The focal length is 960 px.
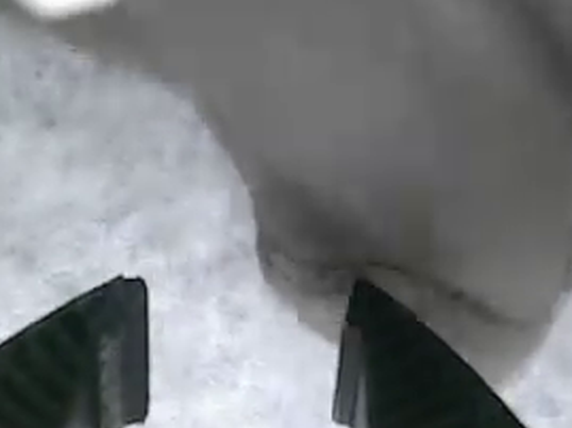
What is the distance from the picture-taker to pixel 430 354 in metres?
0.117

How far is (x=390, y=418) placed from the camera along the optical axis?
10.5cm

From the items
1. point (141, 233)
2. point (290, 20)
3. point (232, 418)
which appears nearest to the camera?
point (290, 20)

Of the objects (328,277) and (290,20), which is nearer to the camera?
(290,20)

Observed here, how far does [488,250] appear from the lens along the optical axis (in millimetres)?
144

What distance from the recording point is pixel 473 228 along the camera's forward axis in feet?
0.464

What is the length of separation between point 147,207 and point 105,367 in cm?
3.2

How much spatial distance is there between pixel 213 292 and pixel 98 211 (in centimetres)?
2.4

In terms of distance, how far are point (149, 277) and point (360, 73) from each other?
0.053 meters

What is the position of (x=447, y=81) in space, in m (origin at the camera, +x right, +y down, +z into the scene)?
(0.021, -0.017, 0.124)

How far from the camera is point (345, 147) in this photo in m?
0.132

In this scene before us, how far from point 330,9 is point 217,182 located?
34mm

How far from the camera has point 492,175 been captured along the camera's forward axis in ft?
0.441

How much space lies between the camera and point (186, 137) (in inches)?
5.22

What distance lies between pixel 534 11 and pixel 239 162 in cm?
4.5

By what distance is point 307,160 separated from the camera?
0.134 meters

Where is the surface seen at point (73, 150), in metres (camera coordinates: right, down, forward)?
(-0.031, -0.009, 0.136)

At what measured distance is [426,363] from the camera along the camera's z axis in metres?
0.116

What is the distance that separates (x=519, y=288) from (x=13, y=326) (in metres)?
0.086

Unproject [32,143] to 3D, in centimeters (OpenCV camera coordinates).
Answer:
(-3.6, -1.0, 13.6)

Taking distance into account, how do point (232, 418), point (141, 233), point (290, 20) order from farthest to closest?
point (232, 418) → point (141, 233) → point (290, 20)

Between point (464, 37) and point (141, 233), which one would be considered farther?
point (141, 233)
